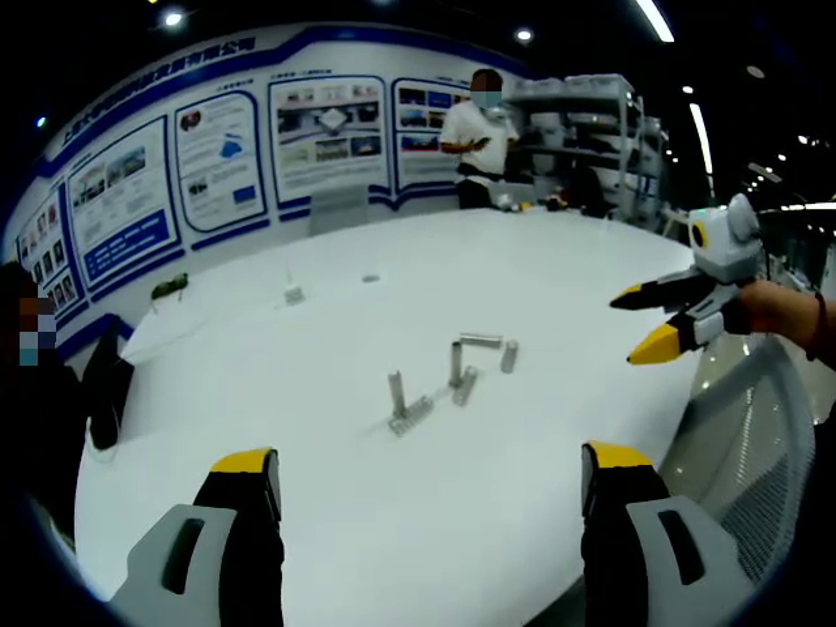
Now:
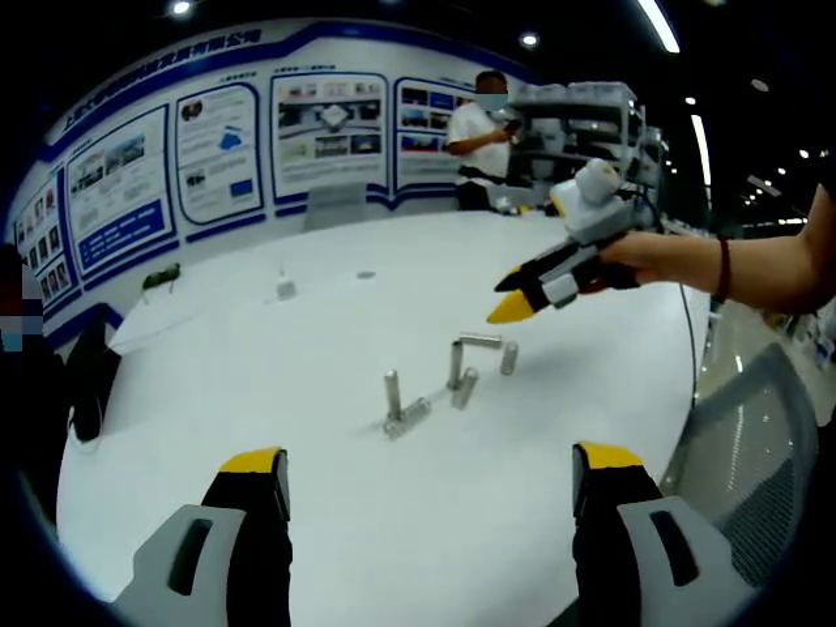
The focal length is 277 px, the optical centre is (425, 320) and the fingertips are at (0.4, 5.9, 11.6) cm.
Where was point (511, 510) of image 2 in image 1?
[512, 502]
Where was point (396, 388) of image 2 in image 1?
[400, 387]
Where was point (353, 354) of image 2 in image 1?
[359, 356]
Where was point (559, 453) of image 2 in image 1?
[560, 447]
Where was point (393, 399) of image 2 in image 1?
[398, 397]
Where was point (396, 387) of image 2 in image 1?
[400, 386]
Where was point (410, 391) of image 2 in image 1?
[414, 389]
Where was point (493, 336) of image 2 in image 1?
[492, 336]
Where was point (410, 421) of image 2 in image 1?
[414, 419]
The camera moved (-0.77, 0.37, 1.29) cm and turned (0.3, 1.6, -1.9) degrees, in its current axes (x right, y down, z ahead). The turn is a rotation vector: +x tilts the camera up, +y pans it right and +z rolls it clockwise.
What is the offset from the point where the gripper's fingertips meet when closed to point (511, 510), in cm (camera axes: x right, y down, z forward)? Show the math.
Match in image 1: (512, 502)
Lens distortion: too large to triangulate
Depth ≈ 17.4 cm
Right of the camera ≈ 6.8 cm
Down from the camera ≈ 15.0 cm
From the fingertips = (right, down, depth) − fingertips = (6.8, 15.0, 17.4) − (0.4, 5.9, 11.6) = (6.4, 9.1, 5.8) cm
Between the fingers? no
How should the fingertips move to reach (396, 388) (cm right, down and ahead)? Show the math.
Match in image 1: (400, 387)
Lens distortion: small
Corrected for the turn = (400, 387) rotated by (-0.3, -1.6, 1.9) degrees = (390, 388)
Disparity in x = 390 − 396 = -6 px, too small to triangulate
Depth ≈ 23.8 cm
Right of the camera ≈ -2.5 cm
Down from the camera ≈ 6.0 cm
From the fingertips = (right, down, depth) − fingertips = (-2.5, 6.0, 23.8) − (0.4, 5.9, 11.6) = (-2.9, 0.1, 12.2) cm
Between the fingers? no
